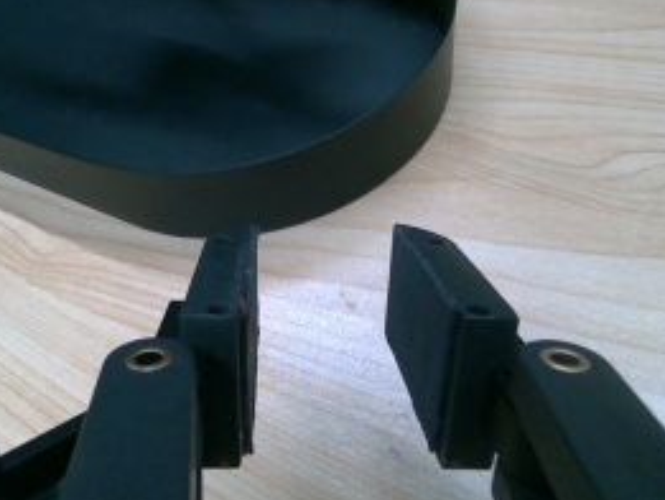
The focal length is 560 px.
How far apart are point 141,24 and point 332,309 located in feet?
0.601

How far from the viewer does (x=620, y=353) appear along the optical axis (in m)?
0.138

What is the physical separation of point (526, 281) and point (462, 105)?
73 mm

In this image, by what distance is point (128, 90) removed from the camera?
225 millimetres

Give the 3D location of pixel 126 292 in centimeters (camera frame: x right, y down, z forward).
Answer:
(-6.3, 1.3, 16.5)

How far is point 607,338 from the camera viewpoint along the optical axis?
141mm

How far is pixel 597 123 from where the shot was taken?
0.600 feet

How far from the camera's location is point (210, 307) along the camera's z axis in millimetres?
75

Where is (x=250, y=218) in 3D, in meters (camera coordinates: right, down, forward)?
(-0.025, -0.010, 0.166)

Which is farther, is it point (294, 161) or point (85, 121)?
point (85, 121)

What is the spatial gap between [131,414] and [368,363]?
91mm

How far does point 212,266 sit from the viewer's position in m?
0.087

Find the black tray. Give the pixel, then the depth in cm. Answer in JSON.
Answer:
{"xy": [289, 197], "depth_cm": 16.2}

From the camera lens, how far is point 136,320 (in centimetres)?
15.8

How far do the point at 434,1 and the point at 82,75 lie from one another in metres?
0.152

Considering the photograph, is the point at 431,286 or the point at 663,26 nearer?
the point at 431,286

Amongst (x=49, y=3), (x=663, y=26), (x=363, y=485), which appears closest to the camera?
(x=363, y=485)

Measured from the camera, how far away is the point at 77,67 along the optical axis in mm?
241
